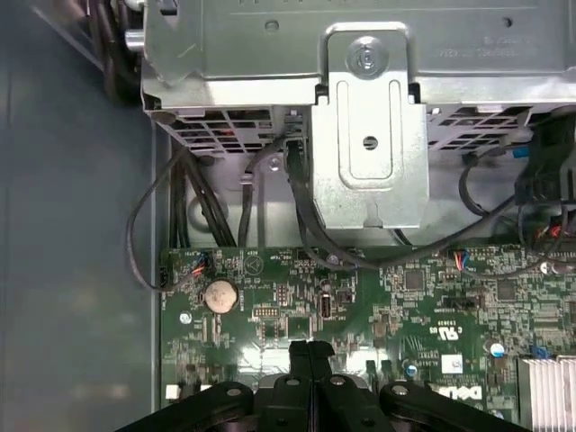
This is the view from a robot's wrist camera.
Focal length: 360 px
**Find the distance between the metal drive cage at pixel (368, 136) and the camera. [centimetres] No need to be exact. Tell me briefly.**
Close to 15 cm.

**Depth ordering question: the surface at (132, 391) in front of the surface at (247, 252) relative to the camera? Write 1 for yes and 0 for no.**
1

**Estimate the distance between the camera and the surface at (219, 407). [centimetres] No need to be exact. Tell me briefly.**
Estimated at 10 cm.

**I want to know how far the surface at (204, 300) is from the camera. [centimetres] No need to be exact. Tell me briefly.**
Somewhere near 22 cm.

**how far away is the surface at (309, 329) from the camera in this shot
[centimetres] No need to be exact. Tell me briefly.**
Depth: 23 cm.

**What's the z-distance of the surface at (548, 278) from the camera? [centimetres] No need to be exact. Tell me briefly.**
22 cm, roughly.

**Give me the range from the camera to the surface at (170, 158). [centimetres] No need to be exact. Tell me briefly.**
About 22 cm from the camera.

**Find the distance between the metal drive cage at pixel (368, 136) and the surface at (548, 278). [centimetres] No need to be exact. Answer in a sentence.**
I get 17 cm.

